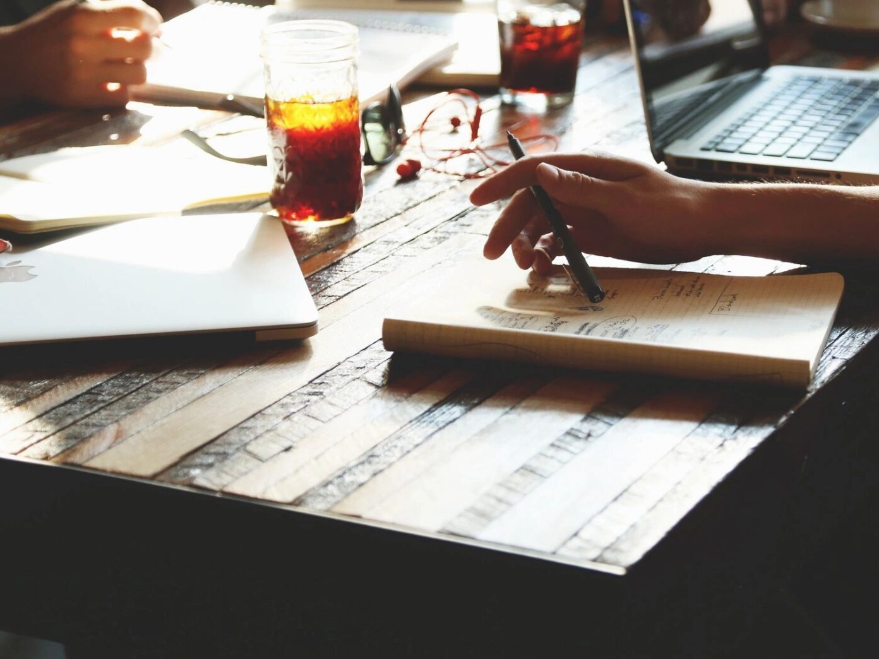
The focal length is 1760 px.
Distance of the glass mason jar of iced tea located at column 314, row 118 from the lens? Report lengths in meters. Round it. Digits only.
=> 1.02
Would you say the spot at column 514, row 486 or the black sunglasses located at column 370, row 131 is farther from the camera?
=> black sunglasses located at column 370, row 131
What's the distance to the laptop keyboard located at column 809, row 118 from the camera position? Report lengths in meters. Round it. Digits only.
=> 1.20
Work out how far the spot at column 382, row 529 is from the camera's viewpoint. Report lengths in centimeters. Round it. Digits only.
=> 76
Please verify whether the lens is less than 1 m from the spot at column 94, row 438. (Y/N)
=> Y
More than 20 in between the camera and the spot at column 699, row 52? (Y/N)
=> Y
